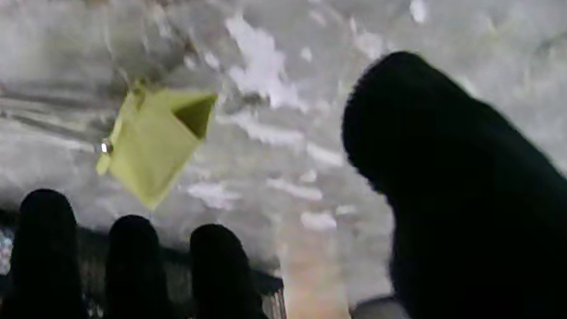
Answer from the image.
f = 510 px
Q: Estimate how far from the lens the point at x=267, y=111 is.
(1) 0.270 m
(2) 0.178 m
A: 2
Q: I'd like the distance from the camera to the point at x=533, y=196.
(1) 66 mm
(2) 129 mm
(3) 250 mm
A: 1
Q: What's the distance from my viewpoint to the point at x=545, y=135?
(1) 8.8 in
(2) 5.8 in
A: 1
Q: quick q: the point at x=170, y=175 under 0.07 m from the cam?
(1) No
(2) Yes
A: 1
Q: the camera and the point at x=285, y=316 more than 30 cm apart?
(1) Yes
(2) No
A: 1
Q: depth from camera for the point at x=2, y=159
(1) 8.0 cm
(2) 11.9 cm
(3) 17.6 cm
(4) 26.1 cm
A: 3
